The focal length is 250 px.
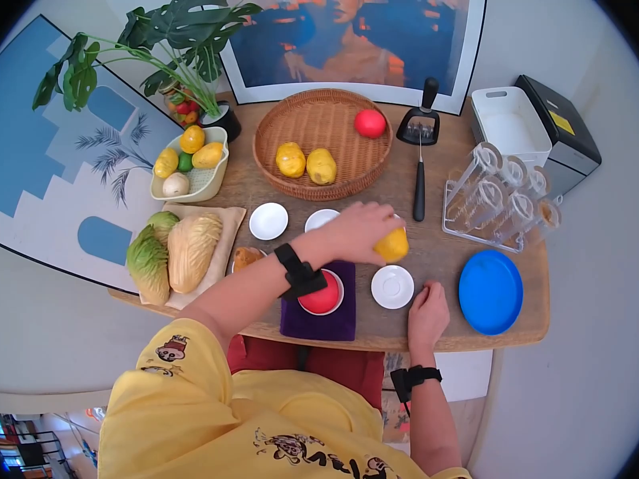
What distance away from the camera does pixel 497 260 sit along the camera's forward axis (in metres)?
0.435

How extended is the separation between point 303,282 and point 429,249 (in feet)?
0.934

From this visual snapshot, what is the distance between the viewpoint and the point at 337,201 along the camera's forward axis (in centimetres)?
53.8

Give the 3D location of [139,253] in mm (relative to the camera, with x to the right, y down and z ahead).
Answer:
(-348, 23, 383)

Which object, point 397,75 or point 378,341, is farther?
point 397,75

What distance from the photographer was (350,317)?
1.458ft

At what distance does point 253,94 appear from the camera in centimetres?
64.2

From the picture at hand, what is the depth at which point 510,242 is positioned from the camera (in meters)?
0.412

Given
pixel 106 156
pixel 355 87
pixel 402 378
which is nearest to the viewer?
pixel 402 378

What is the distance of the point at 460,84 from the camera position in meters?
0.485

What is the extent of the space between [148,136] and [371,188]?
24.52 inches

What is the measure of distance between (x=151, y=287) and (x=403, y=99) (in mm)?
781

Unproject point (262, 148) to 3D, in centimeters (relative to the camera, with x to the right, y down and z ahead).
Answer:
(-14.8, -24.3, 60.9)

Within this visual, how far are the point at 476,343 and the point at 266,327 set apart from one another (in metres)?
0.439

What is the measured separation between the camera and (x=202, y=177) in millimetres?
605

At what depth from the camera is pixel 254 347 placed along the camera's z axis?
0.527m

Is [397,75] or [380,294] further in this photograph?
[397,75]

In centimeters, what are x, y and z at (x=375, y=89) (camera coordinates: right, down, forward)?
(15.7, -41.9, 58.1)

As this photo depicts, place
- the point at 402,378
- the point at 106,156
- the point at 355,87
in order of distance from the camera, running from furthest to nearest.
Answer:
1. the point at 355,87
2. the point at 106,156
3. the point at 402,378

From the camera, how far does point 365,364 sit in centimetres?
49.7

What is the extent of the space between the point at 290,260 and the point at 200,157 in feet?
1.469

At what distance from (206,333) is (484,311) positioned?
50.0 centimetres

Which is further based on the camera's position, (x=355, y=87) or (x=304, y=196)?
(x=355, y=87)
